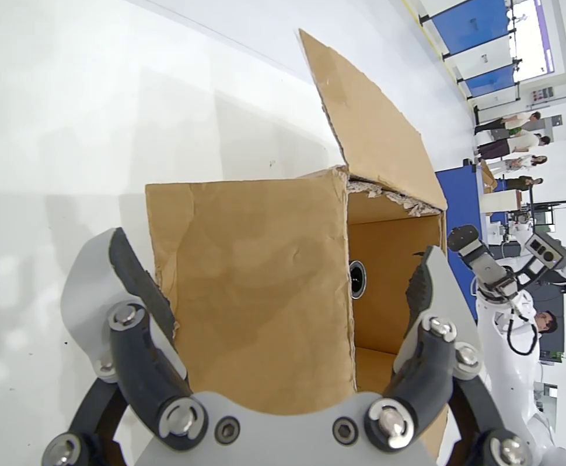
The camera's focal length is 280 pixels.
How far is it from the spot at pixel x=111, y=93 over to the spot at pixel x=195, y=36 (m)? 0.12 m.
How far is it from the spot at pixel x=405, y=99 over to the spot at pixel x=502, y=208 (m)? 2.40 m.
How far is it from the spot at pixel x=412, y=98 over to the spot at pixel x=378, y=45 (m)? 0.88 m.
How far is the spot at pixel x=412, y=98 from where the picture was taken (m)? 3.14 m.
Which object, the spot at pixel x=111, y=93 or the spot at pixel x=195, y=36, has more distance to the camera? The spot at pixel x=195, y=36.
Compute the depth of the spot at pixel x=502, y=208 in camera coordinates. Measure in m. 1.02 m.
